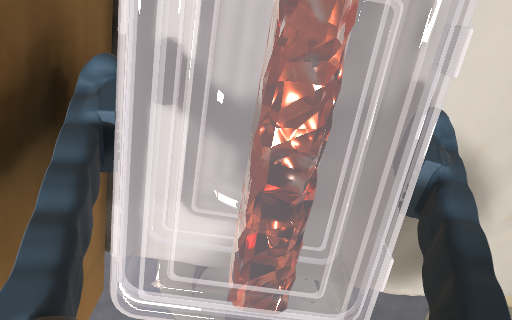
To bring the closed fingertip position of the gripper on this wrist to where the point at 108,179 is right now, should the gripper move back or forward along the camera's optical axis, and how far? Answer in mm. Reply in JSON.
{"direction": "forward", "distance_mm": 69}

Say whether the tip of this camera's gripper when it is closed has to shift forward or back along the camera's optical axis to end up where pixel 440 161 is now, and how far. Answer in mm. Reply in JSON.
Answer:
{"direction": "back", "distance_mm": 34}

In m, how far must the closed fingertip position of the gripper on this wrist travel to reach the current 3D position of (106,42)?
0.093

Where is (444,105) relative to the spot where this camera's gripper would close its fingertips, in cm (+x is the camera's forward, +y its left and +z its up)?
(5.3, -9.9, 1.1)

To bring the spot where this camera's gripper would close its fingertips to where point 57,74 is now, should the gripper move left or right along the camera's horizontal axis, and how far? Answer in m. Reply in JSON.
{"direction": "left", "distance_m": 0.080}

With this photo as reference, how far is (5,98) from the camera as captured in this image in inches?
4.88

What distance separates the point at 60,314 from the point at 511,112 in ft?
0.789

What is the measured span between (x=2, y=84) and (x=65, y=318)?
81 mm

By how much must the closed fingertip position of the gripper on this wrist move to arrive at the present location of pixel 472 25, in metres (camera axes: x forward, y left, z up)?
(0.037, -0.106, 0.050)

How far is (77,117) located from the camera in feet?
0.430

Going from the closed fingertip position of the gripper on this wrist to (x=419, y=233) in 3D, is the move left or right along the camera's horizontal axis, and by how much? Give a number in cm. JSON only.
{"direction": "right", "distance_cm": 4.9}

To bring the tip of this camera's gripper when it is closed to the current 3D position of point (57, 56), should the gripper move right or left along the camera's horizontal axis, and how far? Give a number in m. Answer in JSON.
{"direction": "left", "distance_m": 0.079}

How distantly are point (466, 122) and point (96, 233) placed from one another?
219 millimetres

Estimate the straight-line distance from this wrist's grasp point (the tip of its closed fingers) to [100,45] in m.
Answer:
0.089

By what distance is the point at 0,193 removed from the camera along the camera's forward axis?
0.129 m

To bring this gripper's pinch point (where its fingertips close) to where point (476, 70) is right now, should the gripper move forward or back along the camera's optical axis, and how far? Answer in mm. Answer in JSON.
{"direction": "forward", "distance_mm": 46}

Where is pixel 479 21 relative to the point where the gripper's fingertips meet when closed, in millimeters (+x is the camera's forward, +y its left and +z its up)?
(36, -109, 52)

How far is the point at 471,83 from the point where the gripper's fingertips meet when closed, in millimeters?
123

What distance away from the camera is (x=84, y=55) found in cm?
18.0

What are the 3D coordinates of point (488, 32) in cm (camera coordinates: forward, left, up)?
(21.4, -12.0, 6.6)
